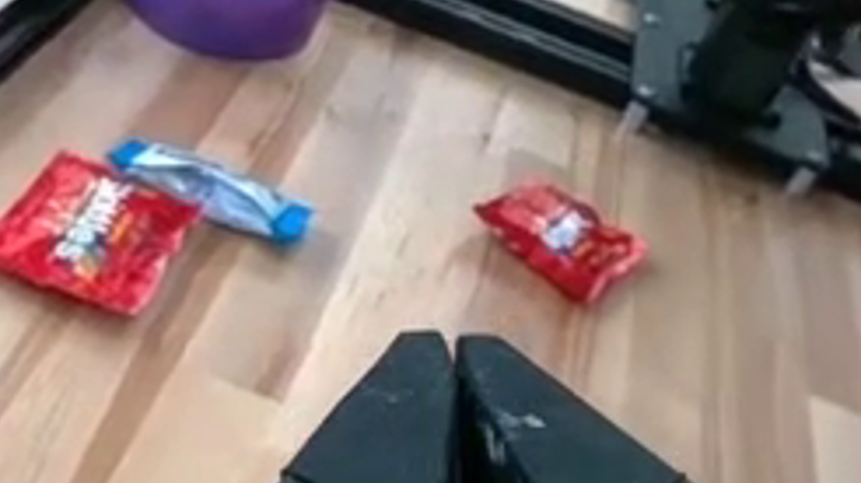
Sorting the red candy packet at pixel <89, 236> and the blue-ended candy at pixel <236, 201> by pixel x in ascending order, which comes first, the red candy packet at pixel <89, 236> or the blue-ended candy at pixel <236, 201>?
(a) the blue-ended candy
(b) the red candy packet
(b)
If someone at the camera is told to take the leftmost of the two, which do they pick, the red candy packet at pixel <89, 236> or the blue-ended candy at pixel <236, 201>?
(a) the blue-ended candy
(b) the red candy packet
(b)
